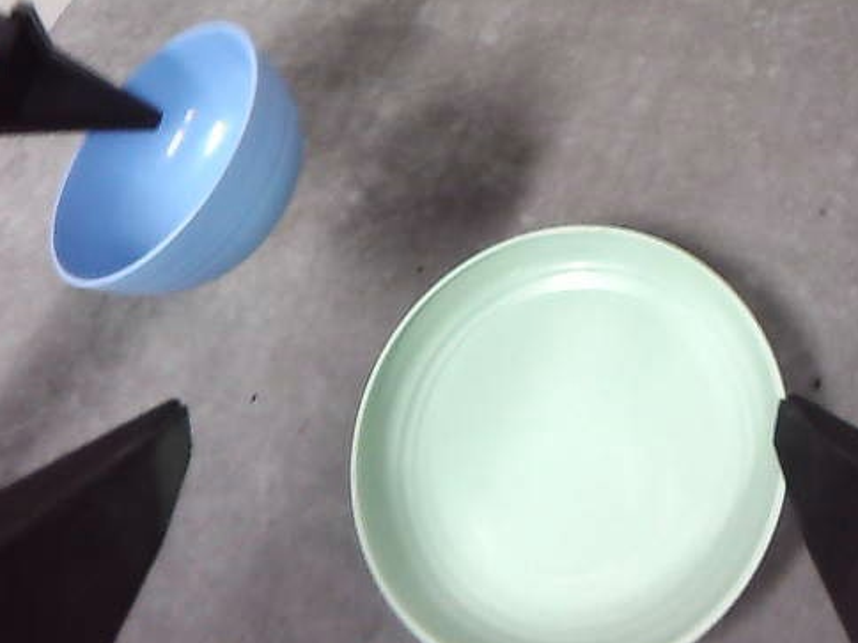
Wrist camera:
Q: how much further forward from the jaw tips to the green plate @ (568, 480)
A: About 0.19 meters
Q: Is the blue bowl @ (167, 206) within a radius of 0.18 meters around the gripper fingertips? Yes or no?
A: No
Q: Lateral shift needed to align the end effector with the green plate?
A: Right by 0.04 meters
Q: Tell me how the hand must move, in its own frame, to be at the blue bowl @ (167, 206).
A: Left by 0.16 meters, down by 0.06 meters and forward by 0.28 meters
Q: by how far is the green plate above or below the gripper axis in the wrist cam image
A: Down by 0.16 meters
